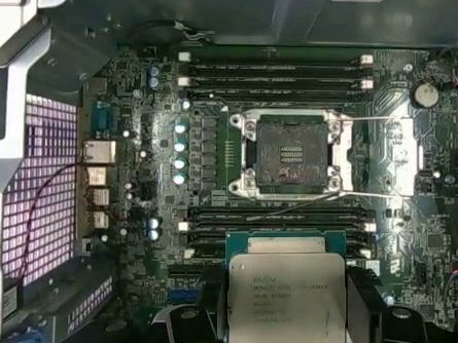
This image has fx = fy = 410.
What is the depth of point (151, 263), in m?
0.336
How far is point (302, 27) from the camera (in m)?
0.299
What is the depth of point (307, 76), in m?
0.345
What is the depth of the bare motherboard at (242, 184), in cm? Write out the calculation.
Physical span ≈ 30.0 cm
Opposite edges: (89, 184), (456, 184)
Span in the image = 456 - 89 = 367 px
Depth = focal length × physical span / span in the image = 410 × 30.0 / 367 = 33.5 cm
